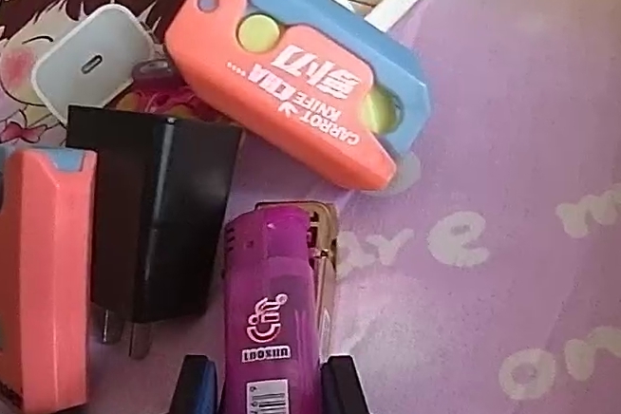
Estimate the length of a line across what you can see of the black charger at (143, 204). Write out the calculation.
Real size ≈ 5.0 cm
Endpoints: (129, 324), (155, 115)
Apparent size = √((155 − 129)² + (324 − 115)²) = 211 px
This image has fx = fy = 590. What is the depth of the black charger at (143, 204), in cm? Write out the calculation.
Distance from the camera = focal length × real size / apparent size = 590 × 5.0 / 211 = 14.0 cm
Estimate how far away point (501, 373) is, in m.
0.120
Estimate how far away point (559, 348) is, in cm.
11.8
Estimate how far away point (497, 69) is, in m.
0.165
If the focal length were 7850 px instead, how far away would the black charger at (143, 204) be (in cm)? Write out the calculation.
Distance from the camera = focal length × real size / apparent size = 7850 × 5.0 / 211 = 186.0 cm
